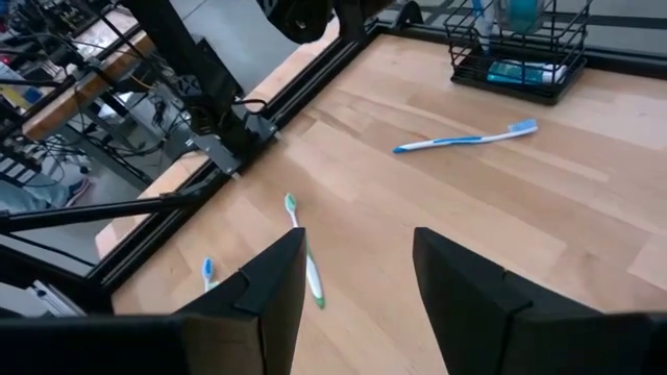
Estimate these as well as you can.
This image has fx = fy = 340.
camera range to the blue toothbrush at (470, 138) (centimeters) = 45
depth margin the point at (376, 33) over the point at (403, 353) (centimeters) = 36
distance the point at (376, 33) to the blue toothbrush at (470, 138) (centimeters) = 36
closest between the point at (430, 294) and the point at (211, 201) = point at (430, 294)
